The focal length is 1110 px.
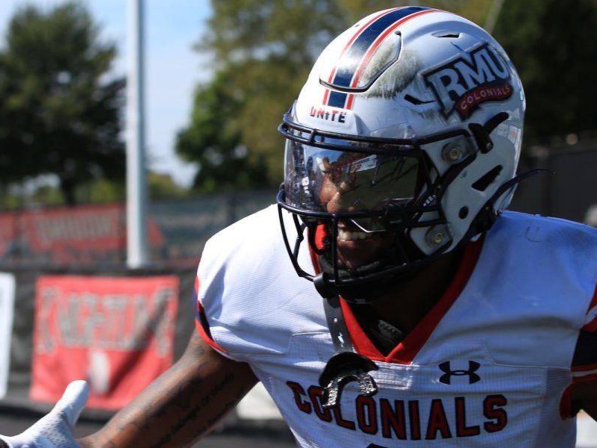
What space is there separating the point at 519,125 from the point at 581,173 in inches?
790

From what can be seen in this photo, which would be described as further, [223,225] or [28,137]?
[28,137]

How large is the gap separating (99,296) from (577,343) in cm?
758

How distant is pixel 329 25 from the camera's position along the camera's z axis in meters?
37.3

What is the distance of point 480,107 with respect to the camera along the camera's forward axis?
2.24 m

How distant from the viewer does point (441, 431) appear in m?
2.16

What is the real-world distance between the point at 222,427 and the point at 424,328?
23.2ft

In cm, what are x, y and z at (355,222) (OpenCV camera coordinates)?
(11, 0, 217)

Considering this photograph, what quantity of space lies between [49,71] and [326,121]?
173ft

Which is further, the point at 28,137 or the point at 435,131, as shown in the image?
the point at 28,137

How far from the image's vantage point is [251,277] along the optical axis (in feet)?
7.80

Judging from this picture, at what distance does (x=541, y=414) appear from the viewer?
2165 mm

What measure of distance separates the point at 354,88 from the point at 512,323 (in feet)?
1.81

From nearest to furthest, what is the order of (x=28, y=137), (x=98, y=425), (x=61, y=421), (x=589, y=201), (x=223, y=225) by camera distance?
(x=61, y=421) < (x=98, y=425) < (x=223, y=225) < (x=589, y=201) < (x=28, y=137)

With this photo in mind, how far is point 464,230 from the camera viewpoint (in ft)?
7.34

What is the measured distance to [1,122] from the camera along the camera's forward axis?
5178cm

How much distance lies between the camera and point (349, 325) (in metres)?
2.28

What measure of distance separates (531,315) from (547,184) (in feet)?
65.4

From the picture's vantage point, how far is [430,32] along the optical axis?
7.34ft

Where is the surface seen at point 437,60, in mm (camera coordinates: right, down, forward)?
(277, -326, 2201)

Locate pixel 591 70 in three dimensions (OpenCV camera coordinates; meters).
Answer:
(7.53, -3.94, 28.42)

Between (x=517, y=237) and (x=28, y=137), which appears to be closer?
(x=517, y=237)

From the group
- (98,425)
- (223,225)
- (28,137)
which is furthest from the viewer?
(28,137)
